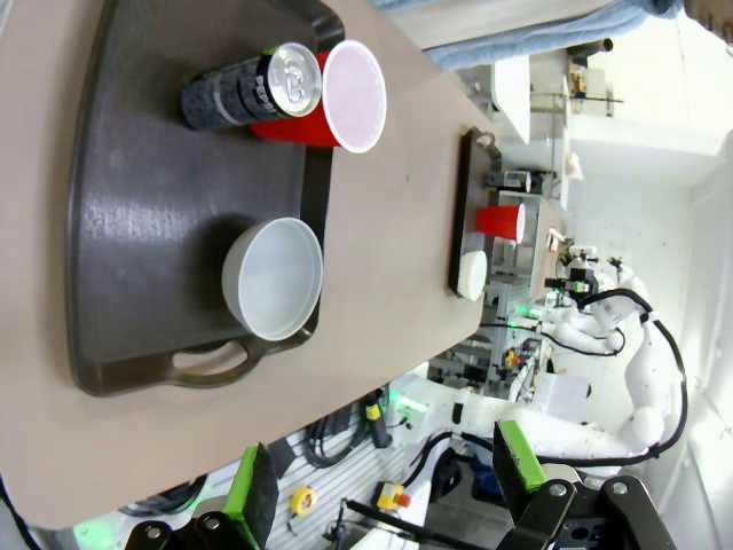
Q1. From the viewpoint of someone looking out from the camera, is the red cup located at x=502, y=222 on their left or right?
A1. Right

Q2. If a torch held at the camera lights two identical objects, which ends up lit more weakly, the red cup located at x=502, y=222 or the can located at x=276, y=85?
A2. The red cup

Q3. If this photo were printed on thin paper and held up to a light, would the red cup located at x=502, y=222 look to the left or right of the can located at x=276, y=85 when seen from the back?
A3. Left

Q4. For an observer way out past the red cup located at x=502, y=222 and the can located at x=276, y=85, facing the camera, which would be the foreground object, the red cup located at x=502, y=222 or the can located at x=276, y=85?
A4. The red cup

